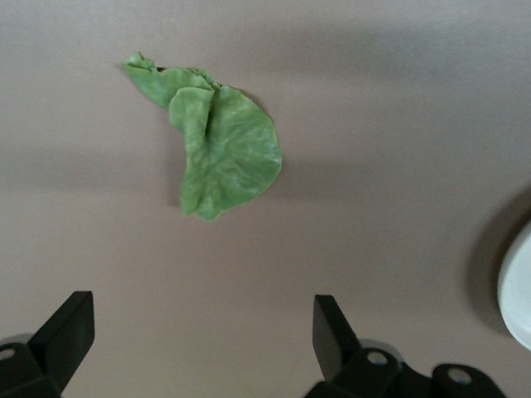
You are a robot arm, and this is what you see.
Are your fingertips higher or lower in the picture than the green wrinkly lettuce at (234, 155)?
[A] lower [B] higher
[A] lower
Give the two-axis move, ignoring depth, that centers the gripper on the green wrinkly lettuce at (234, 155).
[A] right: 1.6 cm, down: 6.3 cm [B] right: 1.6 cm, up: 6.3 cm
[B] right: 1.6 cm, up: 6.3 cm
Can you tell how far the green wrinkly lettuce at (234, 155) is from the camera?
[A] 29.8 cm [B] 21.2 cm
[A] 29.8 cm
